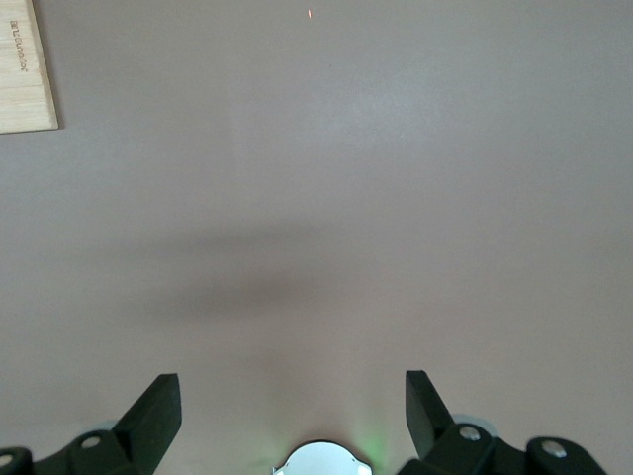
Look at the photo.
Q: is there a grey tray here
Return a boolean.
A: false
Q: Do you have the cutting board in sight? Return a boolean.
A: true
